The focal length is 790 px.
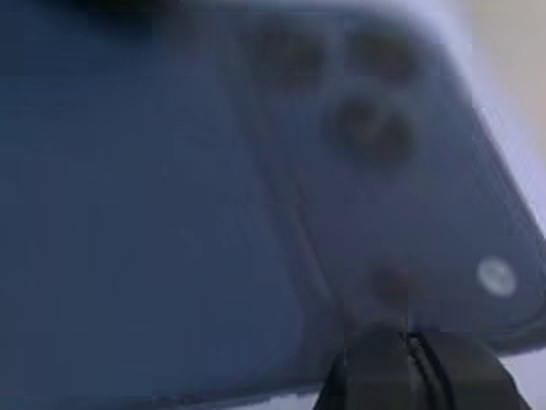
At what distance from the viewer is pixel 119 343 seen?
95mm

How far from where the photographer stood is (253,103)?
12.9 centimetres

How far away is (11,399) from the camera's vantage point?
0.089 metres

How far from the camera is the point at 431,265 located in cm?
11.8

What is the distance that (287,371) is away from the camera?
99mm

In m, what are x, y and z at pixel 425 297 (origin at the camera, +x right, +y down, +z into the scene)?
(0.022, 0.013, 0.114)

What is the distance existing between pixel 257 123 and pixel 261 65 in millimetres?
14

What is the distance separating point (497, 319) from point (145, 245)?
5.3 centimetres

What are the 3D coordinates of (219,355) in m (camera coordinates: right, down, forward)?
(-0.007, 0.019, 0.098)

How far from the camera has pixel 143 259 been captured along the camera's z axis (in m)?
0.104

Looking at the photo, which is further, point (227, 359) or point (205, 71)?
point (205, 71)

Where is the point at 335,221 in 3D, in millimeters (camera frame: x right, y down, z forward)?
(9, 2, 118)

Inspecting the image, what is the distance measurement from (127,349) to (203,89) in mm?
48

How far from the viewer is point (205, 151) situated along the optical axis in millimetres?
119

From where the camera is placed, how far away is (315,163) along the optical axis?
125 mm

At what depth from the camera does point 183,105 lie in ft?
0.406

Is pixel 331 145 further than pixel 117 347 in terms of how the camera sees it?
Yes

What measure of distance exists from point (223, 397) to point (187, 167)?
37mm

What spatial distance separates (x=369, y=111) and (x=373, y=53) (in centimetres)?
1.6

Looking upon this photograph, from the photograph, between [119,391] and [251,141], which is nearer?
[119,391]
